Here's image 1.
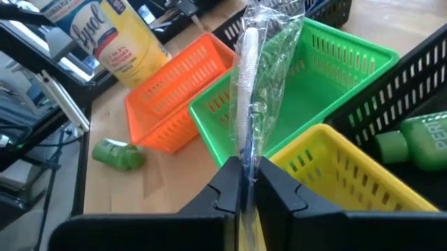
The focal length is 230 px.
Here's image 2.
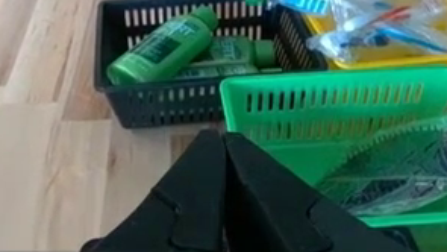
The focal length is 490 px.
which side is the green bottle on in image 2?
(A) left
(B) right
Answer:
A
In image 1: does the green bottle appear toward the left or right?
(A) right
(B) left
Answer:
B
